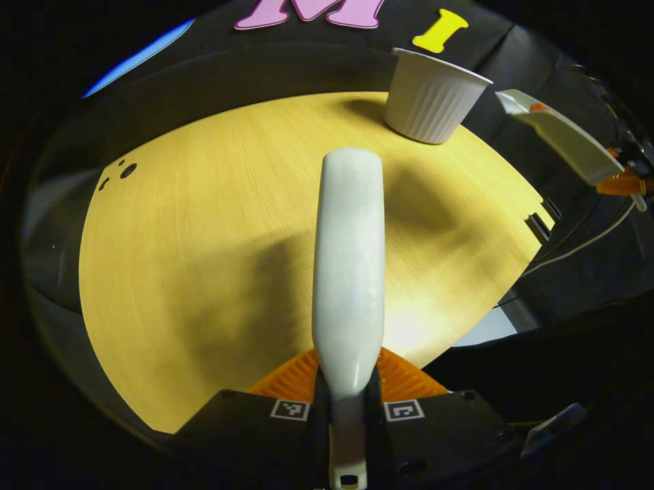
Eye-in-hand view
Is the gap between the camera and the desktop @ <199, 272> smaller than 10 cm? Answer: no
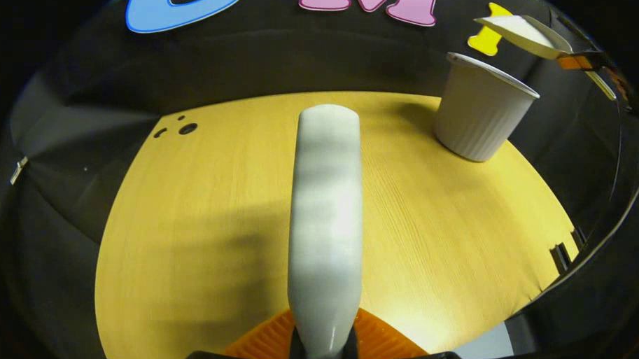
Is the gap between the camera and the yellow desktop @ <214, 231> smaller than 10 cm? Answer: no
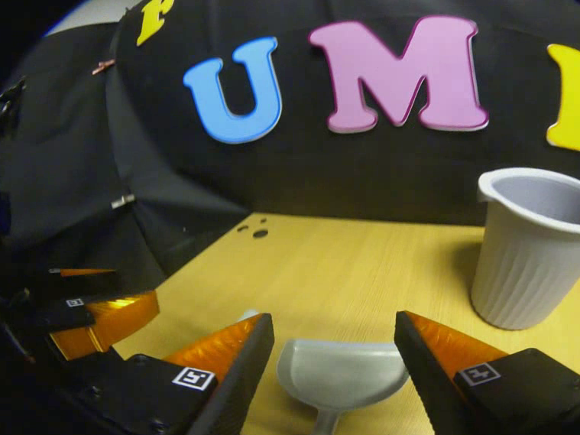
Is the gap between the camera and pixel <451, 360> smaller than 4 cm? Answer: no
